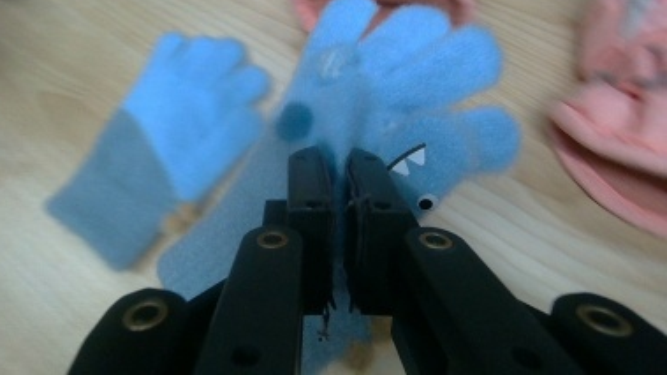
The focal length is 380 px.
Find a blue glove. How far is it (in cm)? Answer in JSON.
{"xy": [183, 127], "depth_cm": 20.2}
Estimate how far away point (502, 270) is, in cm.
18.4
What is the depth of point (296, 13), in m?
0.239
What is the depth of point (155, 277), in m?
0.189
